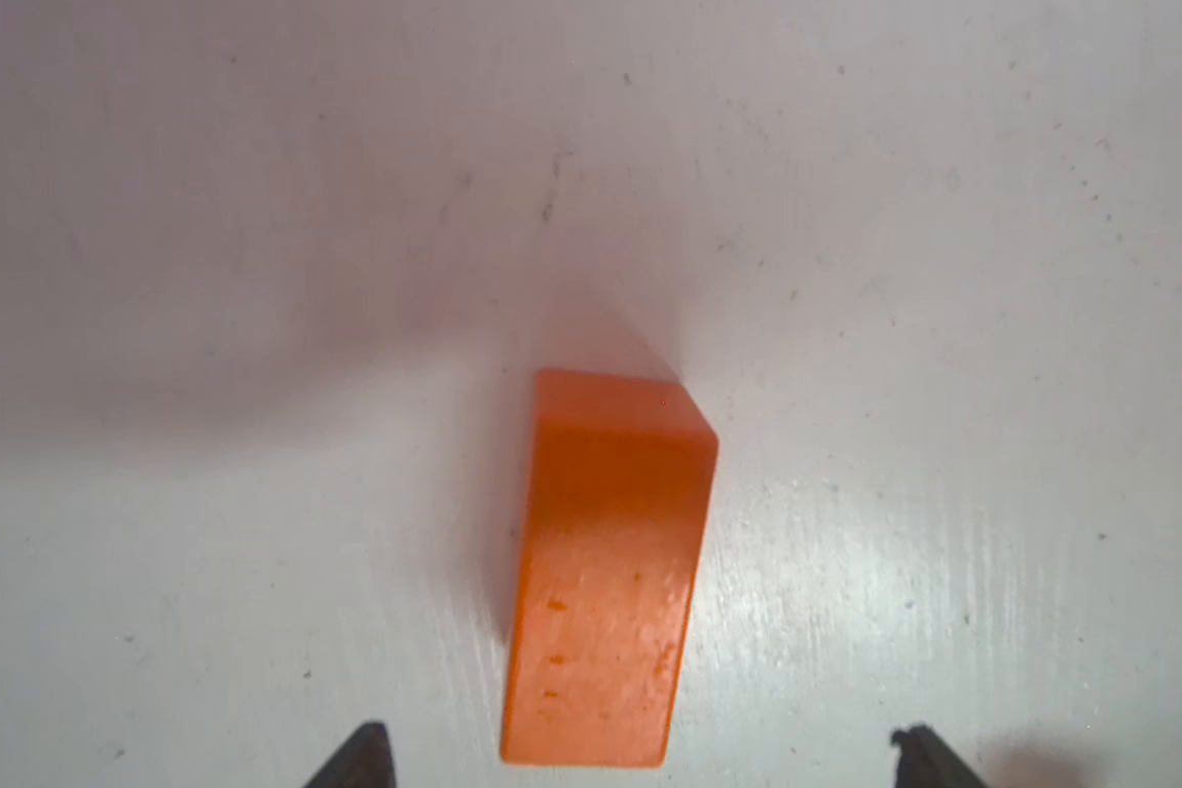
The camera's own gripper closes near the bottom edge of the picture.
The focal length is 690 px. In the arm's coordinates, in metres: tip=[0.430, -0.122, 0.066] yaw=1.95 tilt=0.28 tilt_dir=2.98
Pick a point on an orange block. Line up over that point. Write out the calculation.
Orange block: pixel (607, 578)
Where the gripper would land: (614, 649)
Offset right in the image ≈ -0.001 m
Offset up in the image ≈ 0.013 m
Image right, in the arm's axes = (cos(yaw), sin(yaw)) = (cos(1.95), sin(1.95)) = (-0.370, 0.929)
Image up, in the arm's axes = (-sin(yaw), cos(yaw)) = (-0.929, -0.370)
Move = offset right × image right + offset up × image up = -0.001 × (-0.370, 0.929) + 0.013 × (-0.929, -0.370) = (-0.012, -0.006) m
Goal = tip + move = (0.430, -0.122) + (-0.012, -0.006) = (0.418, -0.128) m
Distance to move = √((-0.012)² + (-0.006)²) = 0.013 m
Already lined up (within 0.02 m)? 0.013 < 0.02, so yes
